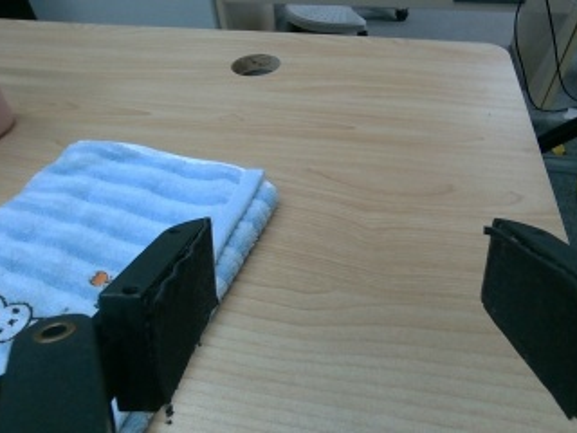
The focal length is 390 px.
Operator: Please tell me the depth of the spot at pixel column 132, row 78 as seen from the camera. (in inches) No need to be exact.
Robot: 15in, roughly.
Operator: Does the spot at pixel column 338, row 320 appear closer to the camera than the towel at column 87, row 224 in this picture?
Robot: yes
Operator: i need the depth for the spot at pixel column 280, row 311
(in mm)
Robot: Roughly 197mm from the viewpoint.
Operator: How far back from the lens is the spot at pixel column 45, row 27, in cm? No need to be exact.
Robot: I'd say 51cm.
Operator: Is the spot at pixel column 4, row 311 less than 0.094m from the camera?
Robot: no
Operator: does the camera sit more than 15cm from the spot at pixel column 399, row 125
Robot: yes
